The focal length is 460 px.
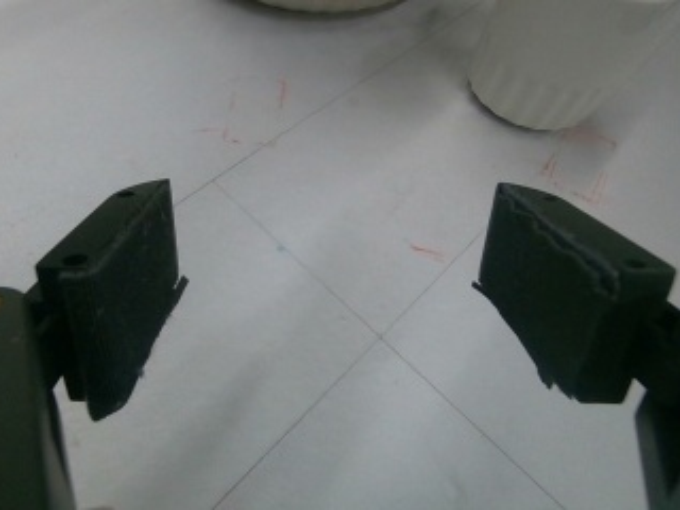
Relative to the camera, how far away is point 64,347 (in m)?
0.07

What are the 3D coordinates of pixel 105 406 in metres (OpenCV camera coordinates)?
(-0.042, 0.027, 0.078)

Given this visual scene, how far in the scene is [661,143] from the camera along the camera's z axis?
9.23 inches

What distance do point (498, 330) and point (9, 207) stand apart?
19.0 centimetres

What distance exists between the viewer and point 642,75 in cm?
26.0

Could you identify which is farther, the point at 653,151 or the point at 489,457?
the point at 653,151

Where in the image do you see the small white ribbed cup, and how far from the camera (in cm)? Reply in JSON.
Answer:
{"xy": [562, 54], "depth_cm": 18.7}

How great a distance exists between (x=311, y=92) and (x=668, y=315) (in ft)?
0.59

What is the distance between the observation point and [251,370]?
0.15 metres

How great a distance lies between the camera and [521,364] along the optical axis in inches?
6.55

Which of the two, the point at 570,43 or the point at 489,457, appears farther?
the point at 570,43

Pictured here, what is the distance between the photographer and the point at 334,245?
7.12 inches

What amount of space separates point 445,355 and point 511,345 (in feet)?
0.08

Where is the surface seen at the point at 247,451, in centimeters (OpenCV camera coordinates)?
(-2.8, 6.0, 13.8)

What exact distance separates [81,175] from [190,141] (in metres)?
0.05

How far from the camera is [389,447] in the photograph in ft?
0.48

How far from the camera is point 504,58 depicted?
0.20 meters

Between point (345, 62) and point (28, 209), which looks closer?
point (28, 209)
